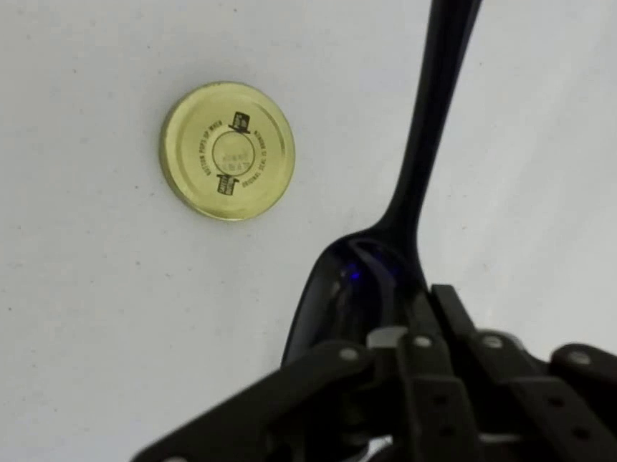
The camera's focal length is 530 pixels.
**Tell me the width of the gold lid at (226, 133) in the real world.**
roughly 6 centimeters

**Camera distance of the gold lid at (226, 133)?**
Roughly 25 centimeters.

